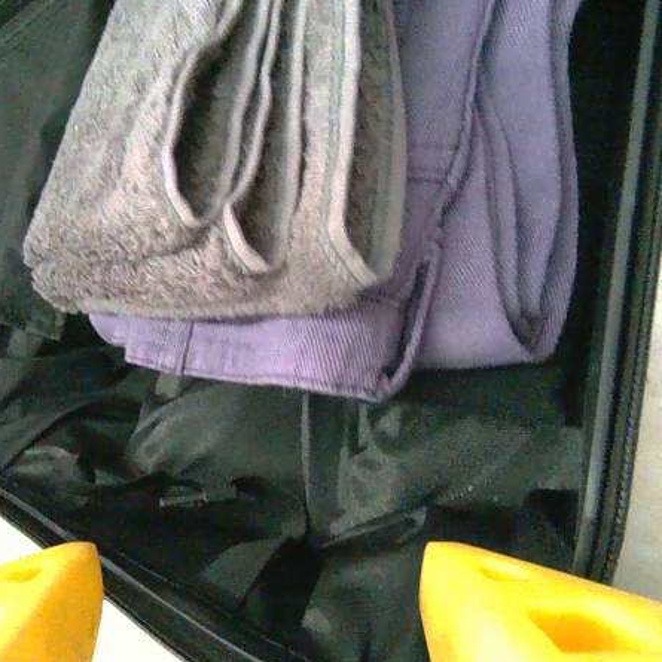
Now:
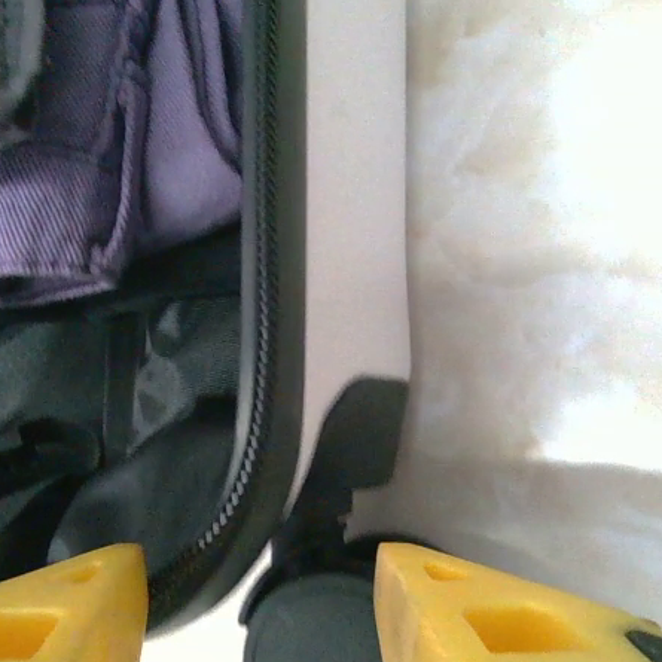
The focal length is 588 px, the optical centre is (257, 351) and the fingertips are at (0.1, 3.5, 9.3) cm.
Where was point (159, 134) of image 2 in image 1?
[449, 289]
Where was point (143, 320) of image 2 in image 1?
[358, 411]
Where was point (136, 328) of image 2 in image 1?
[344, 413]
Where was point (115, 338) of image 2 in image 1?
[315, 413]
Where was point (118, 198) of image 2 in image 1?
[407, 337]
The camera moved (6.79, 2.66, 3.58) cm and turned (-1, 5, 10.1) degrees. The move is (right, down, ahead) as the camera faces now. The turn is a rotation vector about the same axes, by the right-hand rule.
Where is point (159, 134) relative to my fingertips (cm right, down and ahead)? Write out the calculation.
Match in image 1: (449, 289)
Lens distortion: small
Corrected for the turn = (449, 289) rotated by (1, -5, -10.1) degrees = (380, 253)
Shift in x = 380 - 159 = 221 px
Pixels from centre = 380 - 257 = 123 px
Depth = (focal length * move right - pixels from centre * move ahead) / shift = (588 * 6.79 - 123 * 3.58) / 221 = (3992.52 - 440.34) / 221 = 3552.18 / 221 = 16.1 cm
Right of the camera = (x - centre x) * depth / focal length = (159 - 257) * 16.1 / 588 = -2.7 cm
Down from the camera = (y - centre y) * depth / focal length = (134 - 351) * 16.1 / 588 = -5.9 cm
From the fingertips = (right, down, depth) - fingertips = (-2.7, -5.9, 16.1) - (0.1, 3.5, 9.3) = (-2.8, -9.4, 6.8) cm
Would the fingertips close on that exact spot? no
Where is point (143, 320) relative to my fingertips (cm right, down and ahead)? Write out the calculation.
Match in image 1: (358, 411)
Lens distortion: small
Corrected for the turn = (358, 411) rotated by (1, -5, -10.1) degrees = (314, 386)
Shift in x = 314 - 143 = 171 px
Pixels from centre = 314 - 257 = 57 px
Depth = (focal length * move right - pixels from centre * move ahead) / shift = (588 * 6.79 - 57 * 3.58) / 171 = (3992.52 - 204.06) / 171 = 3788.46 / 171 = 22.2 cm
Right of the camera = (x - centre x) * depth / focal length = (143 - 257) * 22.2 / 588 = -4.3 cm
Down from the camera = (y - centre y) * depth / focal length = (320 - 351) * 22.2 / 588 = -1.2 cm
From the fingertips = (right, down, depth) - fingertips = (-4.3, -1.2, 22.2) - (0.1, 3.5, 9.3) = (-4.4, -4.7, 12.9) cm
Would the fingertips close on that exact spot? no
